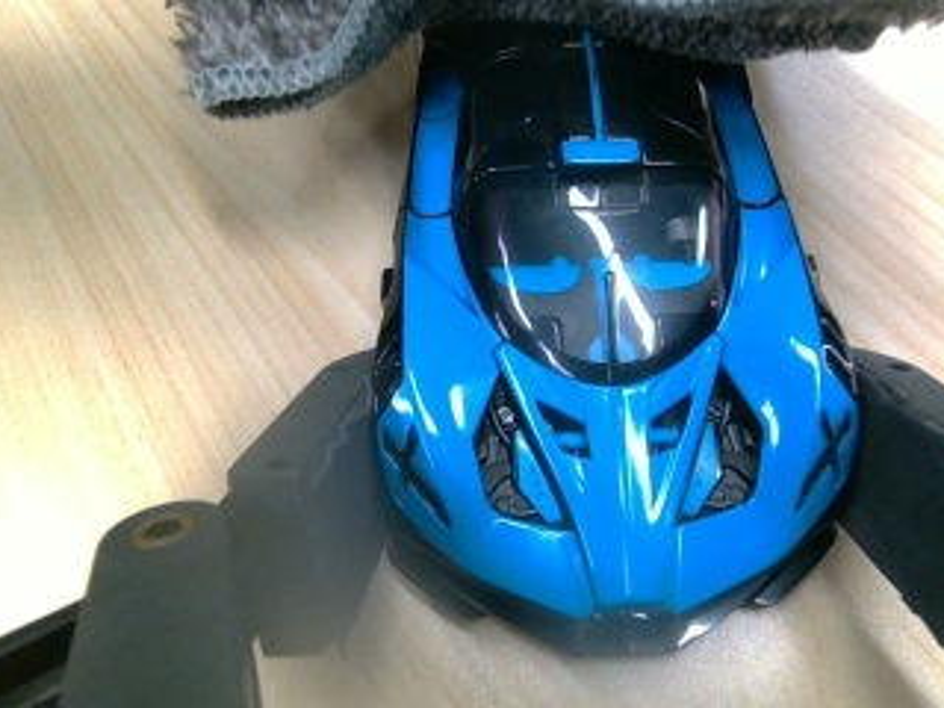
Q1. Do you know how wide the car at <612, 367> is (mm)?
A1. Close to 60 millimetres.

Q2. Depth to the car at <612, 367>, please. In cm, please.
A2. The car at <612, 367> sits about 7.8 centimetres away.

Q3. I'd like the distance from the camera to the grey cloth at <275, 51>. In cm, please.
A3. 10.1 centimetres.

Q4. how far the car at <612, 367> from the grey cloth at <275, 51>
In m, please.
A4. Straight line: 0.075 metres.

